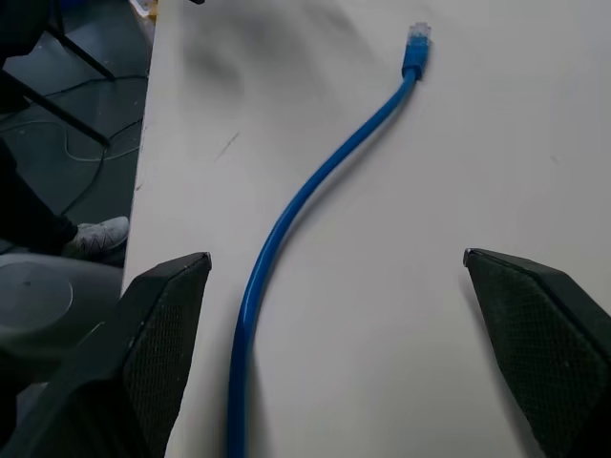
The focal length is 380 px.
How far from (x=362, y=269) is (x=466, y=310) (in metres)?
0.035

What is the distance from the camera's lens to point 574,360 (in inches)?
2.43

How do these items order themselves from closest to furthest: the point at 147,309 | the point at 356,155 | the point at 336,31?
the point at 147,309
the point at 356,155
the point at 336,31

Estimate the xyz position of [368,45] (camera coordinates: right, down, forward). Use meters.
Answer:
(0.038, -0.103, 0.209)

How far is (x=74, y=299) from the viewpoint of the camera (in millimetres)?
281

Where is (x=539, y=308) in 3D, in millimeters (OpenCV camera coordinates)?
(45, 15, 70)

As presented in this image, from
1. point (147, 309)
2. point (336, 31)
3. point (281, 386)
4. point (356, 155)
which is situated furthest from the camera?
point (336, 31)

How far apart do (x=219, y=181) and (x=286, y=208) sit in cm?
3.9

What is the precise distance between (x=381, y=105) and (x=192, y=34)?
0.138 meters

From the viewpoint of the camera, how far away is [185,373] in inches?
3.20

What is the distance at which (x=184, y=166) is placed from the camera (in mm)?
170

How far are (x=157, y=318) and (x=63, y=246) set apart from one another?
1.071m

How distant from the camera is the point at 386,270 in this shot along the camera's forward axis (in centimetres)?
12.5

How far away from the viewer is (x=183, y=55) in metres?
0.224

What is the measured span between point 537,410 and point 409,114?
13.3cm

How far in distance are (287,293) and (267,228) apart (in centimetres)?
2.9

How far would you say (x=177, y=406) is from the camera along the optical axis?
7.6 cm

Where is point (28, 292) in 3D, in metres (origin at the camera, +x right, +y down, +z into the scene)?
(-0.192, 0.045, 0.263)

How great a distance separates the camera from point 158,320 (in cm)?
6.7

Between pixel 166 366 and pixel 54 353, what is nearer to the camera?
pixel 166 366

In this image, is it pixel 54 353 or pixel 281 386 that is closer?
pixel 281 386

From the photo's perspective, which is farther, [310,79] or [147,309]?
[310,79]

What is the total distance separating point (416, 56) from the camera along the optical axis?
186 mm
